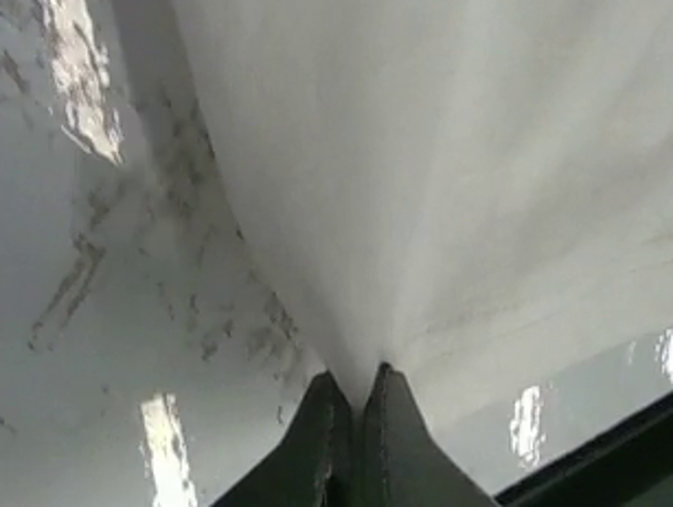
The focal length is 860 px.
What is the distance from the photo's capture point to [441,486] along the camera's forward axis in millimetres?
92

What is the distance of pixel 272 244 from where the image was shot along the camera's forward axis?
0.469 ft

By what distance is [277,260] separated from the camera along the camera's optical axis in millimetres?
145

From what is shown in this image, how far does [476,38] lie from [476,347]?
0.060 metres

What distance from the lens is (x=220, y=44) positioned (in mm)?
127

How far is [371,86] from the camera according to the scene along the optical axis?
5.54 inches

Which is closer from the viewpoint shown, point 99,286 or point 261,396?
point 99,286

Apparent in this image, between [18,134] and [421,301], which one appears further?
[421,301]

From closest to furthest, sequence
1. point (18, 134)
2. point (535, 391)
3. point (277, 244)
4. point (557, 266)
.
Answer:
1. point (18, 134)
2. point (277, 244)
3. point (557, 266)
4. point (535, 391)

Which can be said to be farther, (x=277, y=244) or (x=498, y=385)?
(x=498, y=385)

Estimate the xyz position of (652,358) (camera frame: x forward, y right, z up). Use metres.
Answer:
(0.236, 0.088, -0.029)

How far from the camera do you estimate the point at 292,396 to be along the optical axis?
16.5 cm

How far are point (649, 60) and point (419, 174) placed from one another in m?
0.057

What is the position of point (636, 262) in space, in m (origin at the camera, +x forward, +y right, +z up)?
(0.188, 0.067, -0.002)

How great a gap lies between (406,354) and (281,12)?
0.065 metres

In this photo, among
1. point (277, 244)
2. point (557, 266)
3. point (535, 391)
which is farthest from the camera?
point (535, 391)

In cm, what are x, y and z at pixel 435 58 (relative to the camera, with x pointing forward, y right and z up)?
(14.5, 1.7, 3.3)

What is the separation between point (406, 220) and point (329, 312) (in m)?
0.021

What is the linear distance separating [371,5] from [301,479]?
0.252ft

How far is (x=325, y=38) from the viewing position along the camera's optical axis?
13.5 centimetres

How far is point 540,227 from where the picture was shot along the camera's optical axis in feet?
0.554

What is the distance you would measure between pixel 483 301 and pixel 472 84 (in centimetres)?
4.2

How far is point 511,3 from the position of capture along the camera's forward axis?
0.495ft
